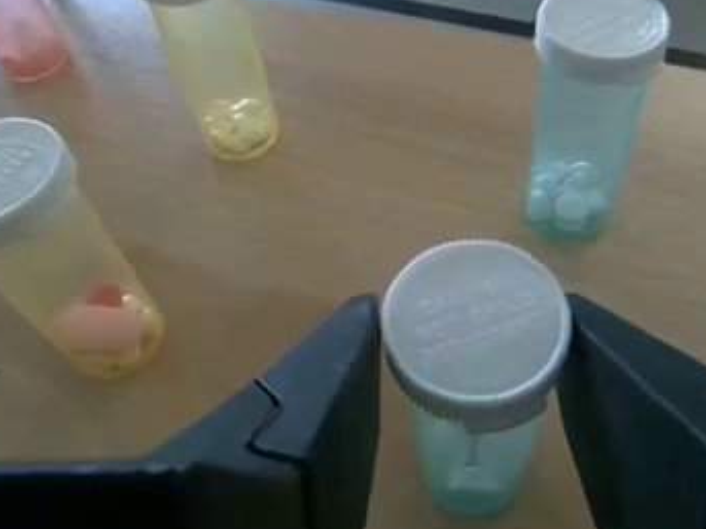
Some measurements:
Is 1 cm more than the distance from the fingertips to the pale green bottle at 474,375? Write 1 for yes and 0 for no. 0
